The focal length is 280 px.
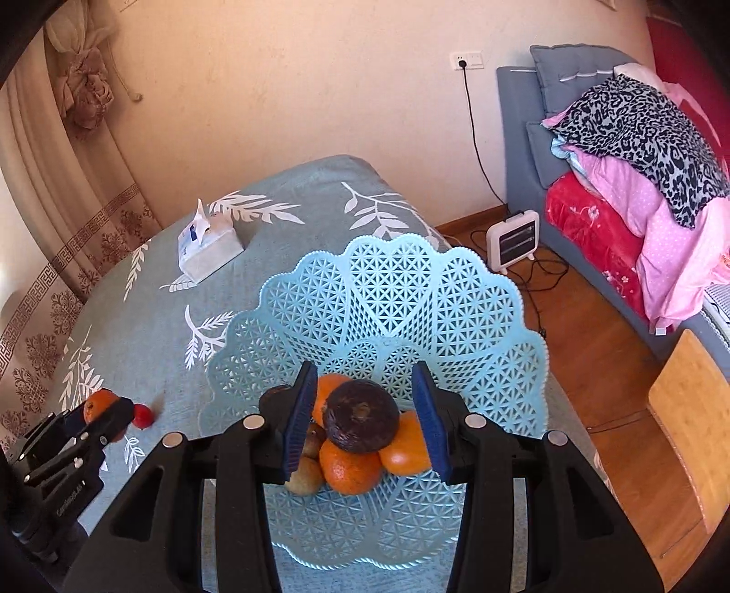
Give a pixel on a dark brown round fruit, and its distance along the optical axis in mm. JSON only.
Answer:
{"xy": [360, 417], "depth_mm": 130}

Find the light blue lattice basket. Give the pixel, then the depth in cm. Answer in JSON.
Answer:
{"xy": [388, 292], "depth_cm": 21.8}

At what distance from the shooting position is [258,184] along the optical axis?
502mm

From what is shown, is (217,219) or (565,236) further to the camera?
(565,236)

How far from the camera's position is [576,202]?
34.41 inches

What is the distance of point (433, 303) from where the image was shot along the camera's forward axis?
0.198m

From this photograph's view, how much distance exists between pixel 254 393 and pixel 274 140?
1060mm

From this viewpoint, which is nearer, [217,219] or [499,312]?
[499,312]

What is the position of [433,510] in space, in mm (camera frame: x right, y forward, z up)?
(36, 109, -106)

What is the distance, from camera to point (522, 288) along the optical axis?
1.093m

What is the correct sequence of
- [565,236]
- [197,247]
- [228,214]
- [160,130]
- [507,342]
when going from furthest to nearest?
[565,236]
[160,130]
[228,214]
[197,247]
[507,342]

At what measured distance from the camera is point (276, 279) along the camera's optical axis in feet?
0.711

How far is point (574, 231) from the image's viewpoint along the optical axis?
36.57 inches

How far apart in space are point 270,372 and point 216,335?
11.4cm

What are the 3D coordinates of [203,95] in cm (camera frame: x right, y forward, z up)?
(-60.3, 73.1, 78.1)

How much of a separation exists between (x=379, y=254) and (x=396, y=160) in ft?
3.574

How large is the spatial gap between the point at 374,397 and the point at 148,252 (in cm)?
59.4

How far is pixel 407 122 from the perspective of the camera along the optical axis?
3.339ft

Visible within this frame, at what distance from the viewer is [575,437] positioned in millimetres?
127

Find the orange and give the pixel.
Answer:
(96, 403)
